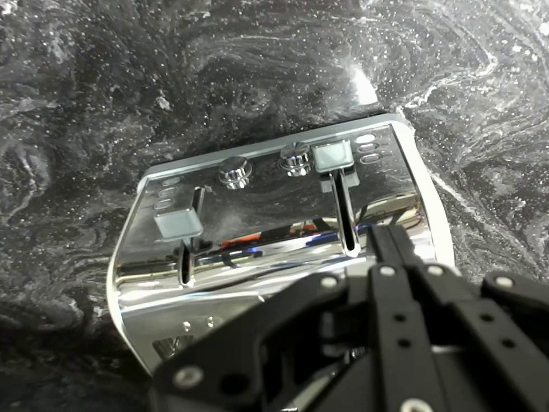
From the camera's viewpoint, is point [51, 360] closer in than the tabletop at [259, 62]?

No

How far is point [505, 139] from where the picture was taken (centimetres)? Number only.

41.7

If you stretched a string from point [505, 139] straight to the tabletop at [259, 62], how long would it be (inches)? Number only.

10.3

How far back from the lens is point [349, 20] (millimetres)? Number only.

354

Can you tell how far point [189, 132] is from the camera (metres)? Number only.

0.413

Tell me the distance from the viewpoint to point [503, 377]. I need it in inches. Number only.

3.0

